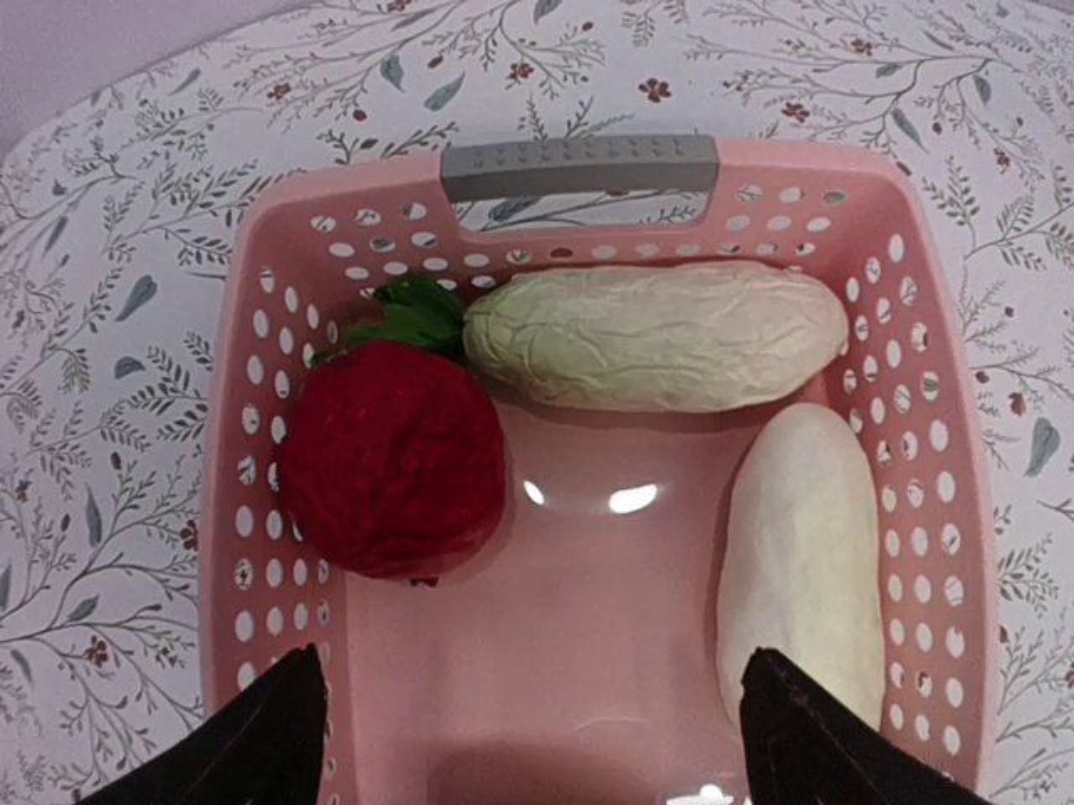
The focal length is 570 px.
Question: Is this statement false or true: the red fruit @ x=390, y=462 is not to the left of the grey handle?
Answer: false

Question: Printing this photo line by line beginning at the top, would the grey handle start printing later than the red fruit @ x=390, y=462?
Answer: no

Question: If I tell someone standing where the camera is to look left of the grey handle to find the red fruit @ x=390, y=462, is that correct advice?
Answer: yes

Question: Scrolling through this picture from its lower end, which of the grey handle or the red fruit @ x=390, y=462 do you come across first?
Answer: the red fruit

